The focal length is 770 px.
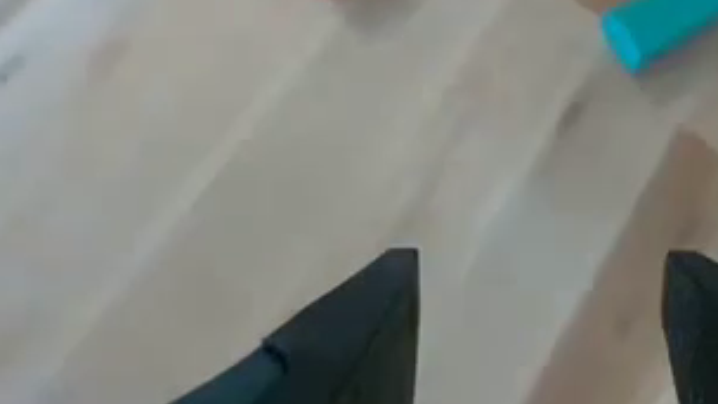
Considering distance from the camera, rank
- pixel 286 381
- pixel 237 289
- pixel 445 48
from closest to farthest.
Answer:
1. pixel 286 381
2. pixel 237 289
3. pixel 445 48

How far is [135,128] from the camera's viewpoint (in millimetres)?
280

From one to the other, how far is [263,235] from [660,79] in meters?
0.173

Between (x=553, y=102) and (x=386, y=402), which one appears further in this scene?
(x=553, y=102)

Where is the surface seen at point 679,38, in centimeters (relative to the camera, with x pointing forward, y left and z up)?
(29.6, -13.2, 6.7)

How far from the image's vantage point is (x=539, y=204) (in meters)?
0.290

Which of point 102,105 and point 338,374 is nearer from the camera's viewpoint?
point 338,374

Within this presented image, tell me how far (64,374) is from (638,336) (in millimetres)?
200

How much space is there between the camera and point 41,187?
10.76 inches

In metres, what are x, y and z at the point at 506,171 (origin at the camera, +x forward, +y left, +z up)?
(0.291, -0.057, 0.012)

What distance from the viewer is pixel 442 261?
282 millimetres

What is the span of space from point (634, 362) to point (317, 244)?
12.7 cm

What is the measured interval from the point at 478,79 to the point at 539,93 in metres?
0.026

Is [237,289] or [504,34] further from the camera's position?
[504,34]

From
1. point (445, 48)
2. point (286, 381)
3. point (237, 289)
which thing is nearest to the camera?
point (286, 381)

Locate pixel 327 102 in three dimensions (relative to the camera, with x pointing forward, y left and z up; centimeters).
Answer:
(28.9, 1.1, 3.7)

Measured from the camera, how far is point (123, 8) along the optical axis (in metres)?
0.288

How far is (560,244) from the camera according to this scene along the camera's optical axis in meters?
0.288

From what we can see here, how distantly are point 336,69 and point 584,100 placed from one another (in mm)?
100

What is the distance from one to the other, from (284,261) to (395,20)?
0.102 metres

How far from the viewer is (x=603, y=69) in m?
0.304

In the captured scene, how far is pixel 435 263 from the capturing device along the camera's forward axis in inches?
11.09

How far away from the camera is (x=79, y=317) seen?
26.7 centimetres
